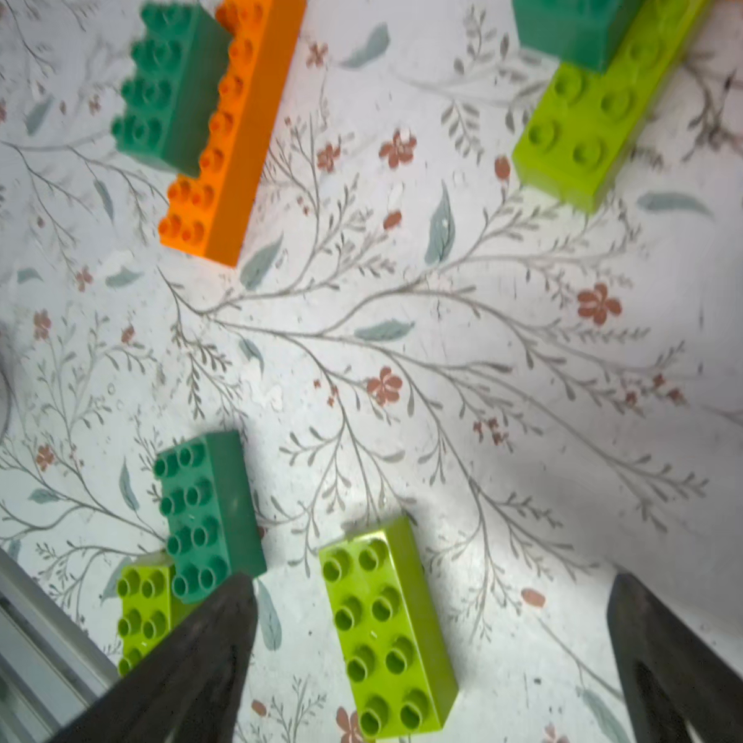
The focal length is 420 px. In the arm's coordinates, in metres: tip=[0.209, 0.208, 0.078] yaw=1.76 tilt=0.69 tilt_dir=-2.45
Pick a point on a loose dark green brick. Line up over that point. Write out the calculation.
Loose dark green brick: pixel (206, 515)
Where the gripper would land: (500, 531)
Error right in the image ≈ -0.126 m
Error up in the image ≈ -0.001 m
Image right, in the arm's axes = (cos(yaw), sin(yaw)) = (cos(1.76), sin(1.76)) = (-0.188, 0.982)
Image up, in the arm's axes = (-sin(yaw), cos(yaw)) = (-0.982, -0.188)
Move = error right · image right + error up · image up = -0.126 · (-0.188, 0.982) + (-0.001) · (-0.982, -0.188) = (0.025, -0.124) m
New position = tip + move = (0.209, 0.208) + (0.025, -0.124) = (0.234, 0.084) m
Length of the move = √(0.025² + (-0.124)²) = 0.126 m
Already lined up (within 0.02 m)? 0.126 ≥ 0.02, so no
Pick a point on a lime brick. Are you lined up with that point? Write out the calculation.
Lime brick: pixel (386, 618)
Where the gripper would land: (500, 531)
Error right in the image ≈ -0.034 m
Error up in the image ≈ -0.025 m
Image right, in the arm's axes = (cos(yaw), sin(yaw)) = (cos(1.76), sin(1.76)) = (-0.188, 0.982)
Image up, in the arm's axes = (-sin(yaw), cos(yaw)) = (-0.982, -0.188)
Move = error right · image right + error up · image up = -0.034 · (-0.188, 0.982) + (-0.025) · (-0.982, -0.188) = (0.031, -0.029) m
New position = tip + move = (0.209, 0.208) + (0.031, -0.029) = (0.240, 0.179) m
Length of the move = √(0.031² + (-0.029)²) = 0.042 m
Lined up (within 0.02 m)? 0.042 ≥ 0.02, so no
